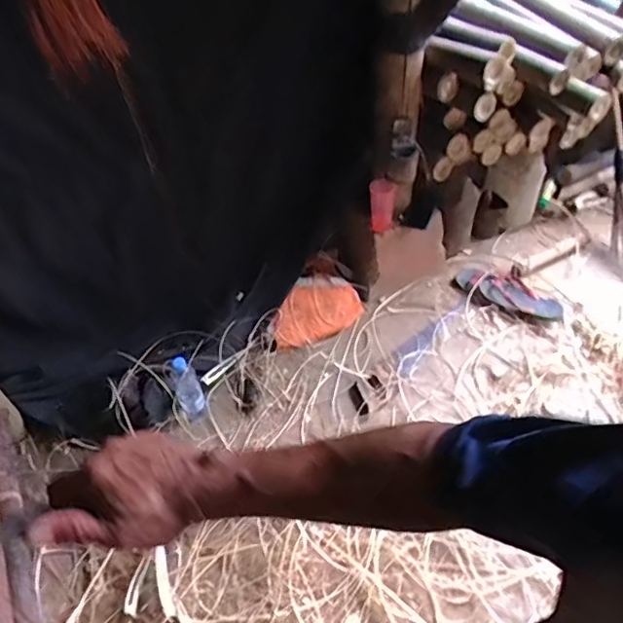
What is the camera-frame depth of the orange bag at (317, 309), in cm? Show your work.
Edge pixels: (276, 312), (363, 312)
Actual span across the line of sight ≈ 27.2 cm
Apparent span = 363 - 276 = 87 px
Focal length ≈ 560 px
Distance from the camera = focal length × actual span / apparent span = 560 × 27.2 / 87 = 175.1 cm
